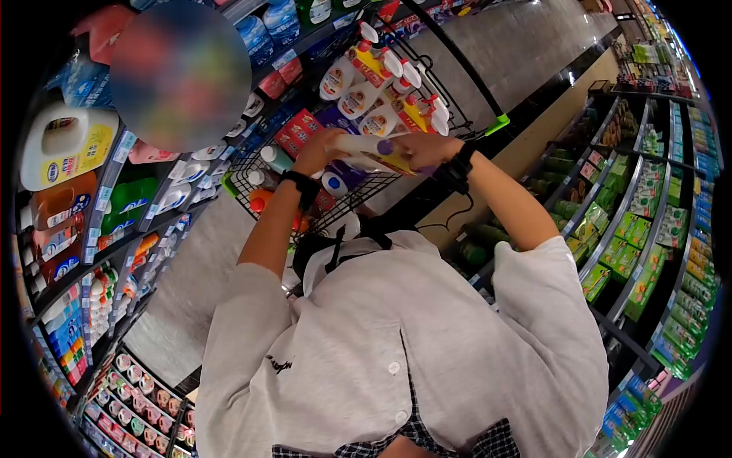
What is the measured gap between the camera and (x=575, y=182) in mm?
1205

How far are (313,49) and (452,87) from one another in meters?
1.155

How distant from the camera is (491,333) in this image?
0.199m

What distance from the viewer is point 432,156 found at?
1.293 ft

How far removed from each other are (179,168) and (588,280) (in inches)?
67.21

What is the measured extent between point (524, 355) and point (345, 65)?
76.1 centimetres

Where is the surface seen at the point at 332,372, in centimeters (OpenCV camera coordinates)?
(-3.4, 12.6, 17.5)

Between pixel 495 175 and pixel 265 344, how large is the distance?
401 mm

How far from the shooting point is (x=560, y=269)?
22.6 cm

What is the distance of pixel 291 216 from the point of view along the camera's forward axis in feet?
1.391

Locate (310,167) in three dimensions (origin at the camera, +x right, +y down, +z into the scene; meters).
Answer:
(-0.125, -0.125, 0.460)

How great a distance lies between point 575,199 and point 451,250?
3.398 feet

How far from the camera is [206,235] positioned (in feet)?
4.575

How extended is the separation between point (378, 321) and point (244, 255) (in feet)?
0.889

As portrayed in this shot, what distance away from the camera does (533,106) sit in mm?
1568

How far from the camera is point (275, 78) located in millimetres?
655

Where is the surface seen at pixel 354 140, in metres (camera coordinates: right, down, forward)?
(-0.035, -0.181, 0.460)

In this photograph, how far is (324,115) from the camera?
32.18 inches
